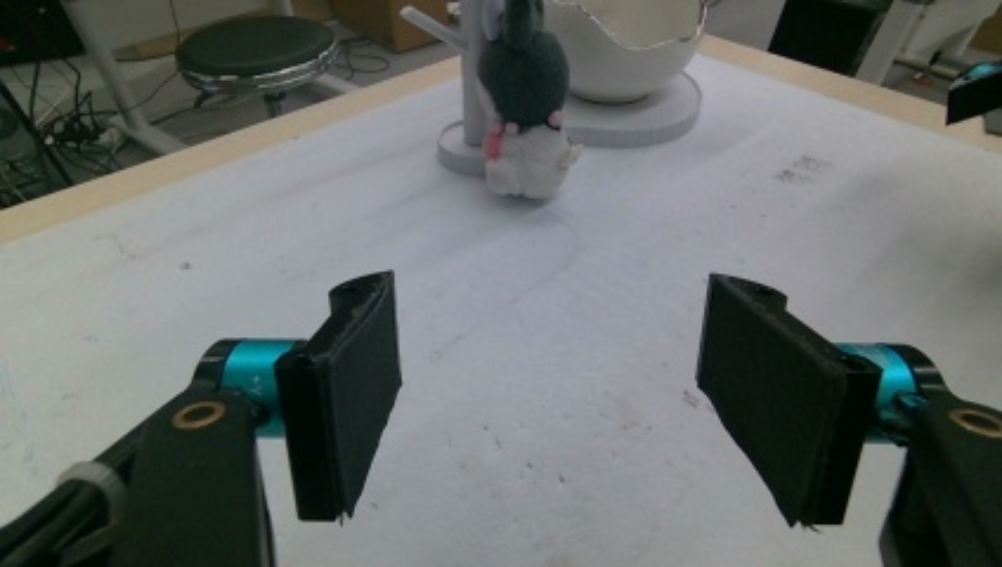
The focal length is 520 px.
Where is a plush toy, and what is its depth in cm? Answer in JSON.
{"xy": [530, 152], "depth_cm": 31.2}
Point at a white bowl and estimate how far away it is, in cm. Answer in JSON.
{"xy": [653, 53], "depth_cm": 36.8}
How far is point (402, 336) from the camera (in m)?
0.261
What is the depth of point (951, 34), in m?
1.746
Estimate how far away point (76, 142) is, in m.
1.544
